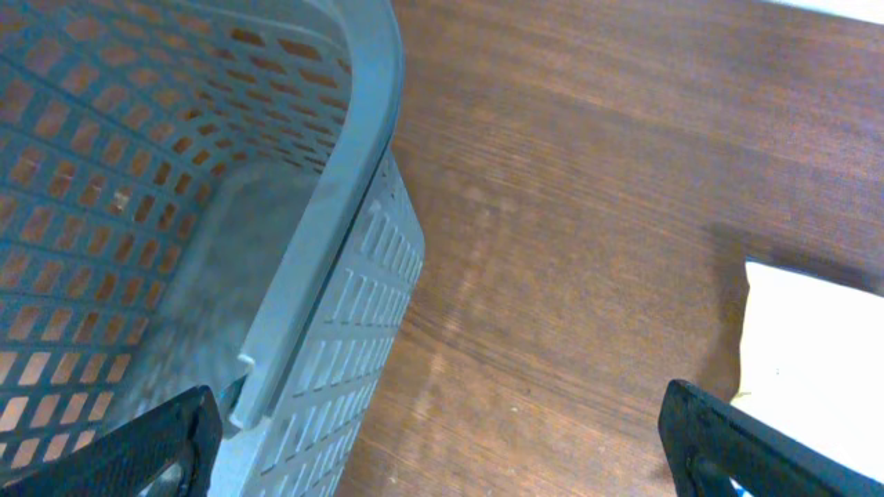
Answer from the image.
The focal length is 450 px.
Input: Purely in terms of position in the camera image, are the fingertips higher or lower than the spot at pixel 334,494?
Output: higher
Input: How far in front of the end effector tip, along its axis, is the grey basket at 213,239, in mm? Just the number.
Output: 328
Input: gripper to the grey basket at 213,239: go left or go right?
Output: left
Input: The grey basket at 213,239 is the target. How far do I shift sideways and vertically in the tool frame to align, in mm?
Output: left 227, down 113
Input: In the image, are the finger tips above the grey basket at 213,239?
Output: no
